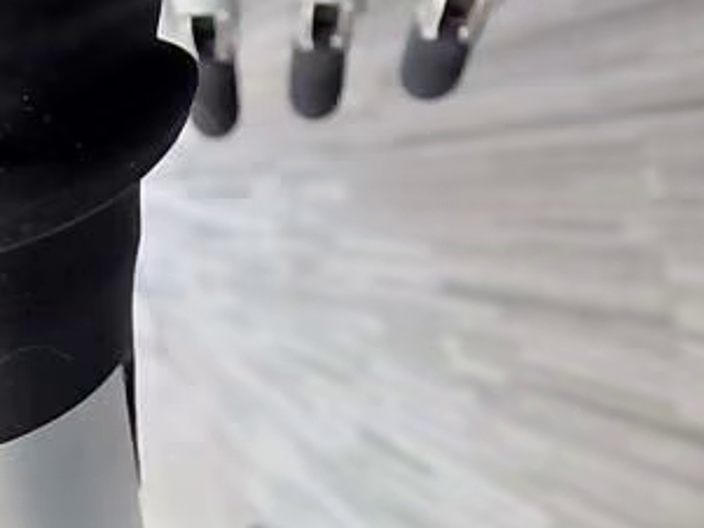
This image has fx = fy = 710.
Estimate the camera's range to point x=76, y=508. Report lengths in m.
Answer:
About 0.085 meters.
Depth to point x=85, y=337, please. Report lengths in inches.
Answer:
The camera is 3.0 inches from point x=85, y=337.
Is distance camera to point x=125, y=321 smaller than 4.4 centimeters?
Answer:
no
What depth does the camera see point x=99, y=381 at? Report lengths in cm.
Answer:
It's 8.2 centimeters away.
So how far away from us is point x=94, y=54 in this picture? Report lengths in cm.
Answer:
About 5.7 centimeters.
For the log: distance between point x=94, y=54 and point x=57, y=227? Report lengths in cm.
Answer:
Around 1.6 centimeters.
